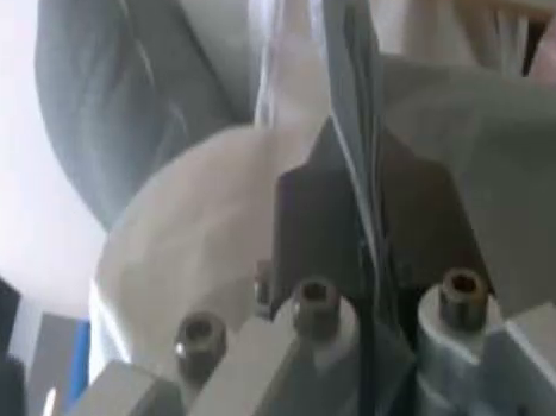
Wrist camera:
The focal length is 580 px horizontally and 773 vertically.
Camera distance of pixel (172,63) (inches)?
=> about 24.8 inches
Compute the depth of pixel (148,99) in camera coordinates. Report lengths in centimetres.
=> about 59.7 centimetres
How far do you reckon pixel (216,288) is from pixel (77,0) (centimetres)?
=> about 37.6 centimetres
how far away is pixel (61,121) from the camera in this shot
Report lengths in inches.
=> about 26.3 inches
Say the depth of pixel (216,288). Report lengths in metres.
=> about 0.343 metres
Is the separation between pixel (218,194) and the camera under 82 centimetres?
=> yes
